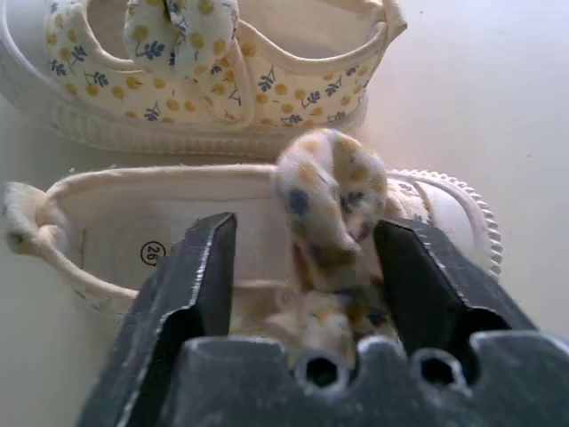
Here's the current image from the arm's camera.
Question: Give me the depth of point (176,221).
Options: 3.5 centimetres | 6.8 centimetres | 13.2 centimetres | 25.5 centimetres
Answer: 13.2 centimetres

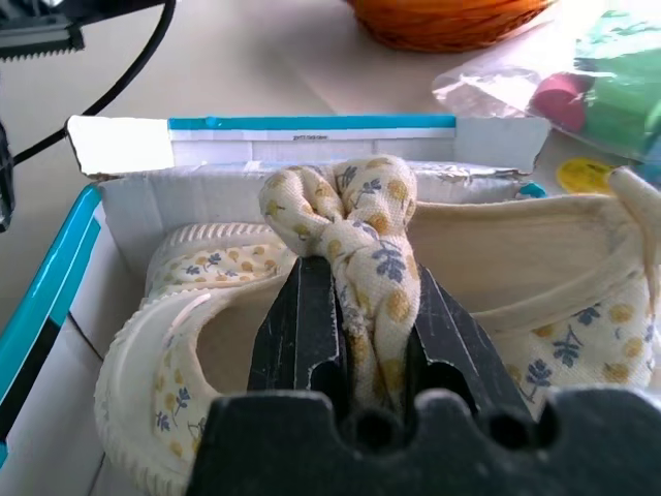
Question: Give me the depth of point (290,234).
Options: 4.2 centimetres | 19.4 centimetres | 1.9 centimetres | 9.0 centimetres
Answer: 9.0 centimetres

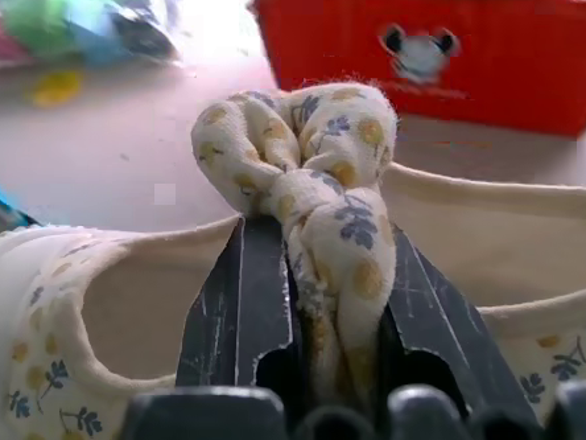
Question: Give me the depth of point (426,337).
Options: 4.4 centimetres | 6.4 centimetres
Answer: 6.4 centimetres

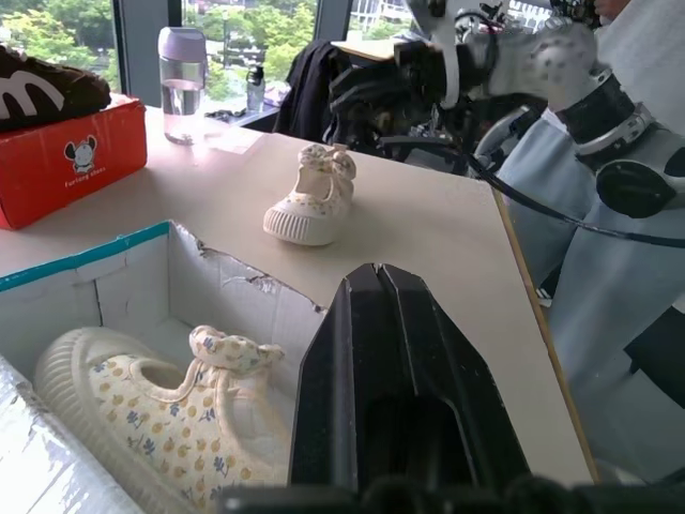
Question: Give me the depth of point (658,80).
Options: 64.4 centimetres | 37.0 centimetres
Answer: 64.4 centimetres

